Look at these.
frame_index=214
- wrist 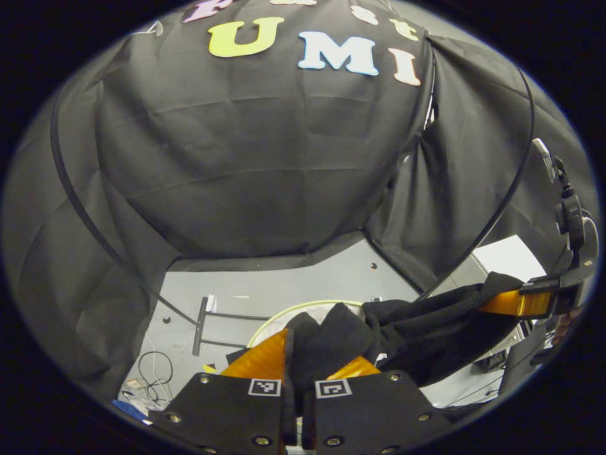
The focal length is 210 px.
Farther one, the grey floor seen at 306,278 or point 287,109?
Looks like the grey floor seen at 306,278.
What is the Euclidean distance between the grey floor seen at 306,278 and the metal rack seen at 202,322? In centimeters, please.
I get 55.7 cm.
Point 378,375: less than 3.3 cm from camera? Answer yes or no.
no
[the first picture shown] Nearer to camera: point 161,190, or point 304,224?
Point 161,190 is the nearer one.
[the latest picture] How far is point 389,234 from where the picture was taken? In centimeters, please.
It's about 107.1 cm away.
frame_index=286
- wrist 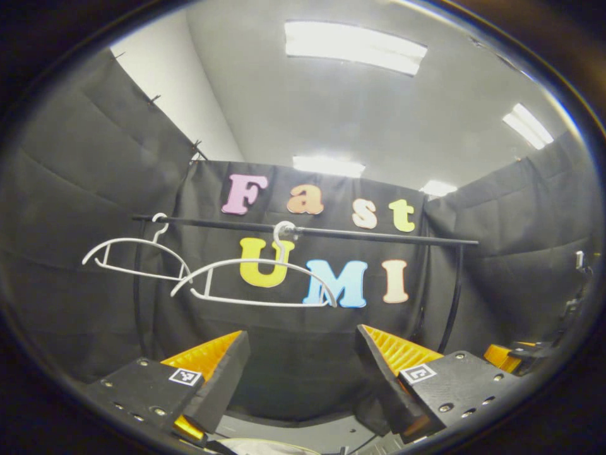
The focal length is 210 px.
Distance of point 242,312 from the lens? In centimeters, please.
Close to 104.5 cm.
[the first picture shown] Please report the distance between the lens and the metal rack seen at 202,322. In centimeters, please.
I'd estimate 75.1 cm.
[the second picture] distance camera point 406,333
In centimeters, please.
It's 107.1 cm away.
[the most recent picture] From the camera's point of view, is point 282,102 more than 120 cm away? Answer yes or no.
yes
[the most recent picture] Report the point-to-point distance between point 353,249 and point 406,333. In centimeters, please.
Best guess: 78.5 cm.
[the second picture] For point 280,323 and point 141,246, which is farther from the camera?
That would be point 280,323.
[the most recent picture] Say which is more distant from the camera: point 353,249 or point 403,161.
Point 403,161, it's more distant.
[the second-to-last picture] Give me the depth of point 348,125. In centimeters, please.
I'd estimate 79.5 cm.
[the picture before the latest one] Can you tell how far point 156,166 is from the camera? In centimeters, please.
About 67.8 cm from the camera.
